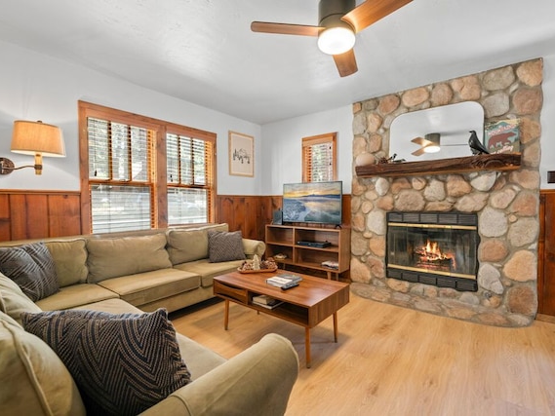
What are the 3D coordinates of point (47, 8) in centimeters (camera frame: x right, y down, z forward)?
(-164, -143, 202)

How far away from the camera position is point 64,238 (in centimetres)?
266

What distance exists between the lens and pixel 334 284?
2279 mm

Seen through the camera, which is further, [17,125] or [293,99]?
[293,99]

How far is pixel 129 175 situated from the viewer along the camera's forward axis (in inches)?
130

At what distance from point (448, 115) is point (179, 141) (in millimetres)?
3393

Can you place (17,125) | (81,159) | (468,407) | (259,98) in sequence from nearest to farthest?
(468,407), (17,125), (81,159), (259,98)

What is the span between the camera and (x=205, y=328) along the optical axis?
2.52 metres

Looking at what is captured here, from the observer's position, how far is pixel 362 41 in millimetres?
2268

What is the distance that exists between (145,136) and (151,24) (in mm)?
1555

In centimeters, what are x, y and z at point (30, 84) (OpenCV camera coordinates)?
(-226, -114, 260)

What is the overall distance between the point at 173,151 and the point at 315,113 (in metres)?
2.18

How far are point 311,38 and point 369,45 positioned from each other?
1.73 ft

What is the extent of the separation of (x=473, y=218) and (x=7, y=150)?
459 centimetres

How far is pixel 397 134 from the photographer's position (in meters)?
3.35

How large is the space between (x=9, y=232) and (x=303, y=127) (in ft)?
12.1

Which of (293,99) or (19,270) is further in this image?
(293,99)

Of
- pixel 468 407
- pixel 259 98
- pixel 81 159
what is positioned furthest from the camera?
pixel 259 98

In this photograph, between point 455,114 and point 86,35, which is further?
point 455,114

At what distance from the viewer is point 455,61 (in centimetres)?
257

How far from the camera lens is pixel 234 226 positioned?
4467 millimetres

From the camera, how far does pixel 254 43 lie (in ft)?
7.67

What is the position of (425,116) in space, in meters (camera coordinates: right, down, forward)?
(1.79, -1.10, 3.14)
